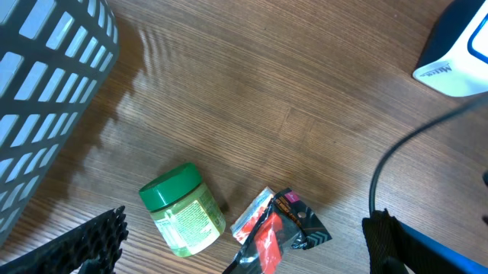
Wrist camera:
Needed: the hand-frame displacement taking the fingertips to the grey basket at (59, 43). Answer: left 0.116 meters; up 0.058 meters; forward 0.095 meters
From the fingertips, how far forward (along the gripper axis) is the white barcode scanner? Answer: 0.238 meters
The green-lidded jar — depth? Answer: 0.244 meters
Estimate how far the green-lidded jar sits to the left or right of the gripper tips. Answer: left 0.066 meters
You're trying to reach the white barcode scanner. Move left or right? Answer: right
